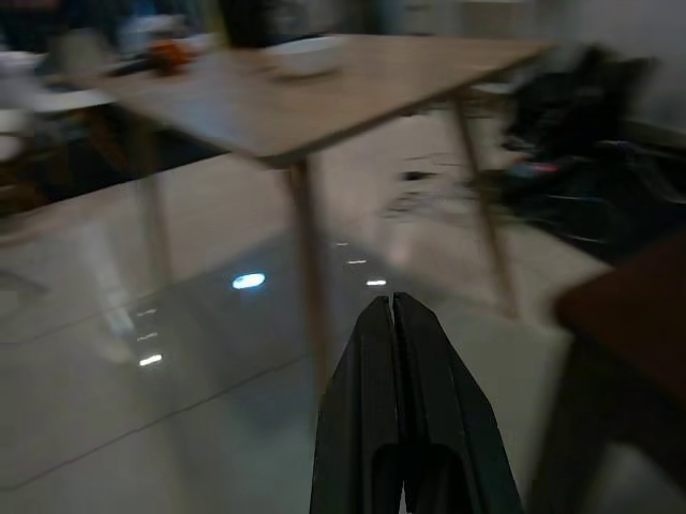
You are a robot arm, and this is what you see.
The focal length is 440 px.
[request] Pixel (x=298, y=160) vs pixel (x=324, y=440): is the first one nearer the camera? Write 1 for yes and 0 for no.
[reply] 0
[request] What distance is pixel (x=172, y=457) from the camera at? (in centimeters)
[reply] approx. 91.4 cm
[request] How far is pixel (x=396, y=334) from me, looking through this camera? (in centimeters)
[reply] approx. 8.8 cm
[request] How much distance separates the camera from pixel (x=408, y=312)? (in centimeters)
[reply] approx. 9.4 cm
